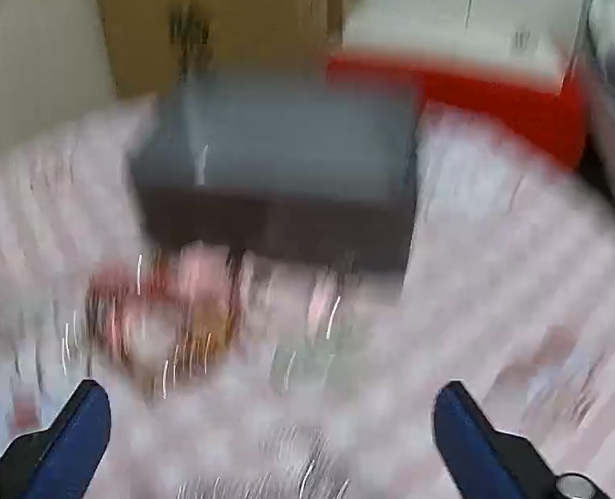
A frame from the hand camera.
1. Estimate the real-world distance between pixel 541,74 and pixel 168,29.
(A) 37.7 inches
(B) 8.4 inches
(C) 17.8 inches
A
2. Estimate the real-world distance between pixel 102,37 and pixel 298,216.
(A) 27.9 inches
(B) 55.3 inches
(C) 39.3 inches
C
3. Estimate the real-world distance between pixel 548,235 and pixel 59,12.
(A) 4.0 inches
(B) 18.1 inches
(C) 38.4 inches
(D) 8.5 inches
C
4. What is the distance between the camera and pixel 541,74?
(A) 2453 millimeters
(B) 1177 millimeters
B
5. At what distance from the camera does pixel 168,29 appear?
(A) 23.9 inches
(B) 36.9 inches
B
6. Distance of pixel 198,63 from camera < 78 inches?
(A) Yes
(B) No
A
